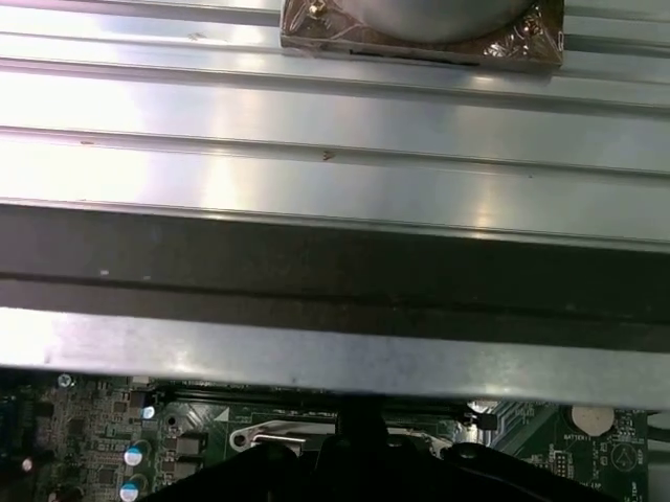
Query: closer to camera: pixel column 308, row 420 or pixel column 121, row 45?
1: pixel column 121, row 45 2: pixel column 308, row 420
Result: 2
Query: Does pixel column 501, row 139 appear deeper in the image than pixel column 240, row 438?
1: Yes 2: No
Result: 1
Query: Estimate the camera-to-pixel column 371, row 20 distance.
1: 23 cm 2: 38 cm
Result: 1
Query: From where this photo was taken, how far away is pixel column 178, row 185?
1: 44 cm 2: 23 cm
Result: 2
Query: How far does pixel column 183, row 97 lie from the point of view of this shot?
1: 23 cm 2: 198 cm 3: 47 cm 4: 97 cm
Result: 1
